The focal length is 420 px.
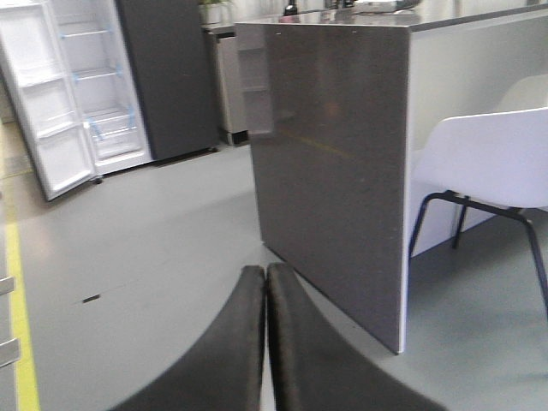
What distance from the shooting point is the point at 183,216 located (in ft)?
7.069

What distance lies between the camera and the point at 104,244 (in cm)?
198.7

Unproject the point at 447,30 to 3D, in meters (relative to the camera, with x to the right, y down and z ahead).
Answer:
(0.397, -0.340, 0.918)

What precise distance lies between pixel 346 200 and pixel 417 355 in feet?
1.624

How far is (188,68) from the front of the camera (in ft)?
9.008

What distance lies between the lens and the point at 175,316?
148.7 centimetres

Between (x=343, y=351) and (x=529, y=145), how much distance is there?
108.1 cm

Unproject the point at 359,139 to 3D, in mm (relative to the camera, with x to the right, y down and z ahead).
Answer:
(252, -126, 1113)

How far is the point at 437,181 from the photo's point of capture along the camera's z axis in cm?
118.6

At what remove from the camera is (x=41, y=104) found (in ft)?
7.417

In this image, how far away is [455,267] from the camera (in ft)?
5.195

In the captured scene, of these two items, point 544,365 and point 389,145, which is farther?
point 544,365

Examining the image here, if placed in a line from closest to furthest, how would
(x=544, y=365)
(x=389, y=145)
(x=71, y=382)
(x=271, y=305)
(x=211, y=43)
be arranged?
(x=271, y=305), (x=389, y=145), (x=544, y=365), (x=71, y=382), (x=211, y=43)

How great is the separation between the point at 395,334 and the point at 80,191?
2.053m

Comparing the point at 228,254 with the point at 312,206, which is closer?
the point at 312,206

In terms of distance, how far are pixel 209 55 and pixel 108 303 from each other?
1.904 m

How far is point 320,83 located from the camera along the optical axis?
46.27 inches

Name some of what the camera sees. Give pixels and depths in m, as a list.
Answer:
- door (38, 112): 2.254 m
- fridge (167, 77): 2.693 m
